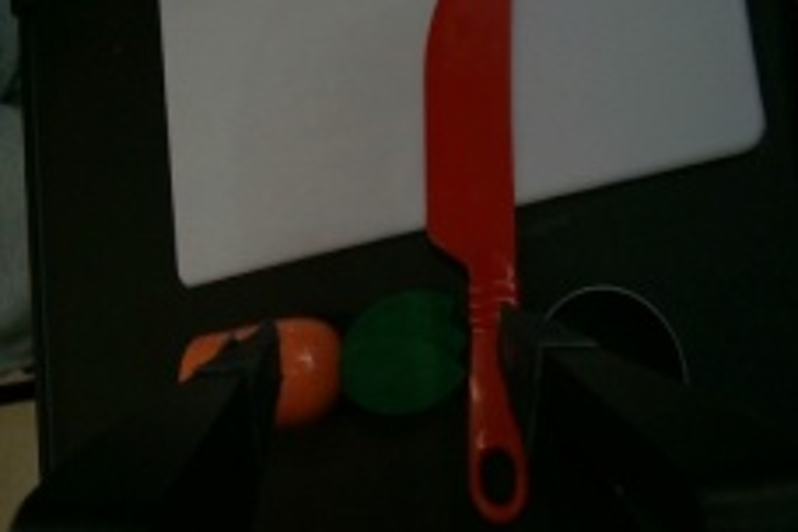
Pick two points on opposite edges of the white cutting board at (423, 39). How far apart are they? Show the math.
Real span ≈ 26.8 cm
Opposite edges: (167, 56), (743, 18)
Span in pixels = sqrt((743 - 167)^2 + (56 - 18)^2) = 577 px
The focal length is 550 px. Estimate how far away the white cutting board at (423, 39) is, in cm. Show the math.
Distance from the camera = focal length * real span / span in pixels = 550 * 26.8 / 577 = 25.5 cm
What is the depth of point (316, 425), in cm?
26.0
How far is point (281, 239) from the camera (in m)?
0.269
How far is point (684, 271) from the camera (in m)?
0.213
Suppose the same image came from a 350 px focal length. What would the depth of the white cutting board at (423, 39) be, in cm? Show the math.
Distance from the camera = focal length * real span / span in pixels = 350 * 26.8 / 577 = 16.3 cm
